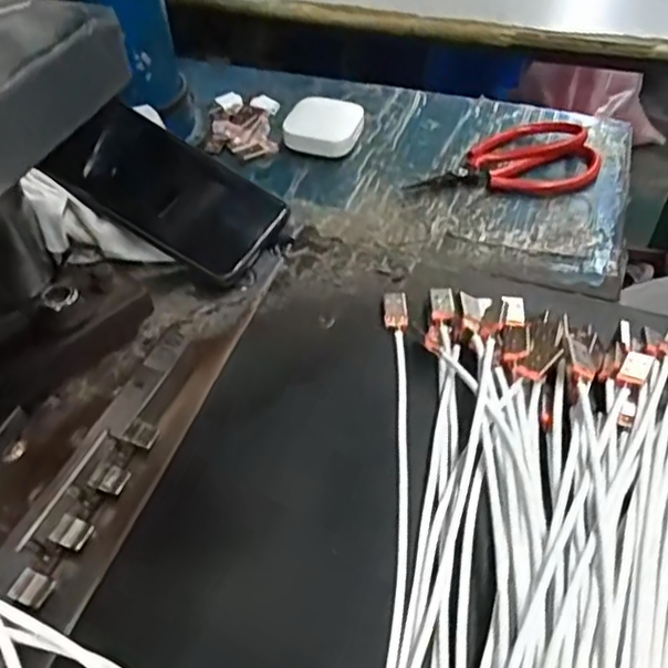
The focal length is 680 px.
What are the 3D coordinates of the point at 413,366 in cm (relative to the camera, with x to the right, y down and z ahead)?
(3.9, 1.6, 33.3)

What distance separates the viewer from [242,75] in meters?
0.551

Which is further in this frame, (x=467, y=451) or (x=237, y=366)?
(x=237, y=366)

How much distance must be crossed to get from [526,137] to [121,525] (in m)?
0.356

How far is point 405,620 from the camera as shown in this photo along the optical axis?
0.250 metres

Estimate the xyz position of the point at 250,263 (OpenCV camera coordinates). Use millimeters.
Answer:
(-48, -40, 388)

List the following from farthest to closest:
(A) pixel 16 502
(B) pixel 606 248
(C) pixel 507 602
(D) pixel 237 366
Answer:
(B) pixel 606 248, (D) pixel 237 366, (A) pixel 16 502, (C) pixel 507 602

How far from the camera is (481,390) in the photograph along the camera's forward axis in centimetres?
30.0

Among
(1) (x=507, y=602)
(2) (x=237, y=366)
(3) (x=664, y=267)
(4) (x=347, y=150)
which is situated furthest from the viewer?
(3) (x=664, y=267)

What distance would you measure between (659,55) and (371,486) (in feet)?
1.898

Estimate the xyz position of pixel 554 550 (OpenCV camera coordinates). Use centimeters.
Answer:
(8.1, 8.0, 25.0)

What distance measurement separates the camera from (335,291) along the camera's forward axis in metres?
0.371

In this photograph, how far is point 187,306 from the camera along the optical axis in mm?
365

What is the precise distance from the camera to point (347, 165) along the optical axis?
1.494 feet

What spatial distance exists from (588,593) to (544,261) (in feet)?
0.654

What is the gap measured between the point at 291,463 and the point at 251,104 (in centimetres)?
30.3

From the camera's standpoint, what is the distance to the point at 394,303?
358 millimetres

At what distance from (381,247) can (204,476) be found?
17.1 cm

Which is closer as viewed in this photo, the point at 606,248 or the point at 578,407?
the point at 578,407

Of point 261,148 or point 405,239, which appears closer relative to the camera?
point 405,239

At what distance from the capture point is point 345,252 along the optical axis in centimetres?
39.2

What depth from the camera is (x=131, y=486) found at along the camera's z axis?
296 mm

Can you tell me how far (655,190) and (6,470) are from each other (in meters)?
1.917
